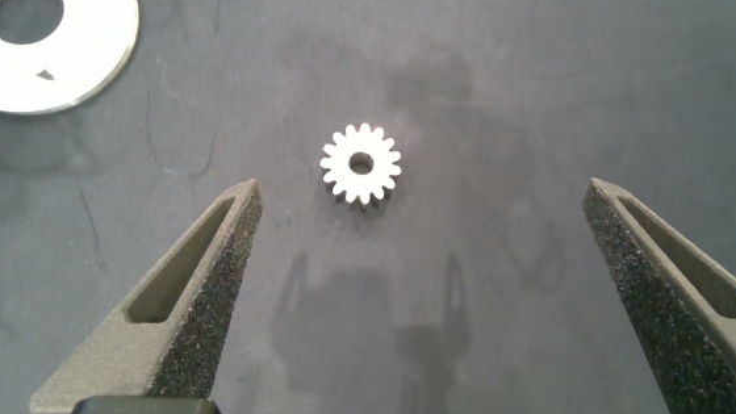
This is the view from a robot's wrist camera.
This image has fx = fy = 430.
From where the picture was taken, the surface at 322,115 is about 301 millimeters away.
Of the surface at 649,103 and the surface at 11,385, the camera is closer to the surface at 11,385.
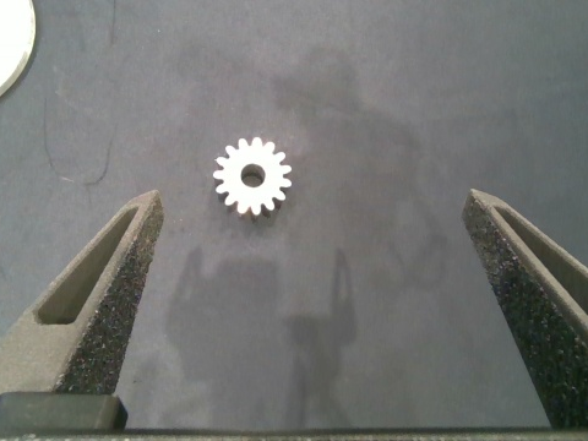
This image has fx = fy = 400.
From where the picture was taken, the surface at 211,102 is about 285 millimeters away.
Of the surface at 538,72 and the surface at 312,332, the camera is closer to the surface at 312,332.
